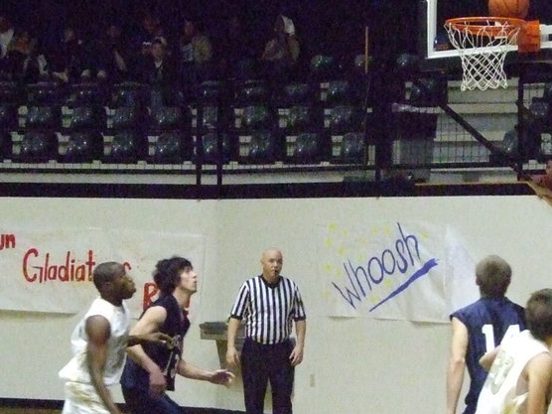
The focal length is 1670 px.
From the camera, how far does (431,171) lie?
17774 millimetres

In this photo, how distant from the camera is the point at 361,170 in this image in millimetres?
18357

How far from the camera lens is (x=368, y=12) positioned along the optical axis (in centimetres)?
2459

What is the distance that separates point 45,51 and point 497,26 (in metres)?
14.3

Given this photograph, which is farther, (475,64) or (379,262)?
(379,262)

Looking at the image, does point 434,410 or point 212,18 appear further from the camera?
point 212,18

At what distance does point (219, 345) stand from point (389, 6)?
7.38 metres

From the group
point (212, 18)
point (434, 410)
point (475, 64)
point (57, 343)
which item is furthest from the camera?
point (212, 18)

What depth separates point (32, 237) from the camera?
1995 cm

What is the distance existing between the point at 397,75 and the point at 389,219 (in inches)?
84.0

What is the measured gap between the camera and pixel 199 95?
2009cm

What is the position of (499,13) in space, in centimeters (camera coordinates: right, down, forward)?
(164, -142, 1231)

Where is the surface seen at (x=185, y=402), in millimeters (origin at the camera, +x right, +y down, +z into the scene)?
(-1070, 2305, 19620)

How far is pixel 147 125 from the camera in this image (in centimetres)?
2114

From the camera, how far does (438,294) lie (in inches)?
668

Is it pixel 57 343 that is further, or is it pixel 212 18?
pixel 212 18

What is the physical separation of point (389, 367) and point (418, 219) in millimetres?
1592

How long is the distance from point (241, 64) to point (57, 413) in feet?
18.0

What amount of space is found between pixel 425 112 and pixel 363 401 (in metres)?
3.21

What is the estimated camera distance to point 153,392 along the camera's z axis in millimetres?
11117

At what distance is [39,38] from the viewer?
86.1ft

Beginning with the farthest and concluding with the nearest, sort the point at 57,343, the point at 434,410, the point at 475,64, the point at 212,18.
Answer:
the point at 212,18
the point at 57,343
the point at 434,410
the point at 475,64

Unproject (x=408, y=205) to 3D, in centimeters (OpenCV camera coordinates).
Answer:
(138, -2, 1739)
